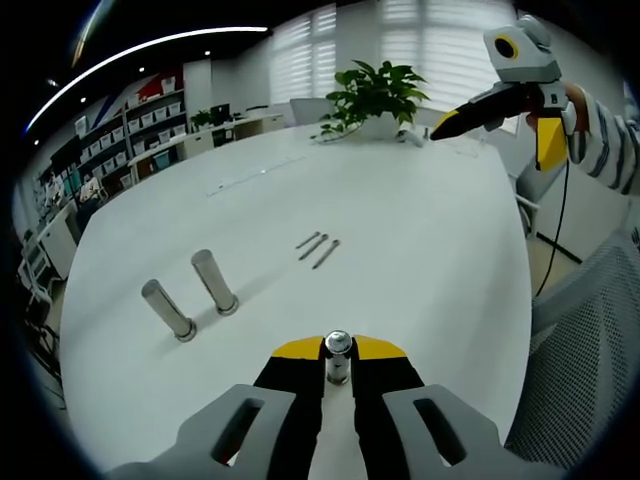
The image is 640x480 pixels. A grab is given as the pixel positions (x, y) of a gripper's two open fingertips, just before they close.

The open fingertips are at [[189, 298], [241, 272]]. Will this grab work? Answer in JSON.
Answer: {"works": true}

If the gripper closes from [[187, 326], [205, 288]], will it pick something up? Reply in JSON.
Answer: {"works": false, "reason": "finger_hits_object"}

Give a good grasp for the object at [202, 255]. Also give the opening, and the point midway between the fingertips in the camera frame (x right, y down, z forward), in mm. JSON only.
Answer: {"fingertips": [[195, 294], [234, 271]], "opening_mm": 42, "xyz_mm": [-104, 33, 162]}

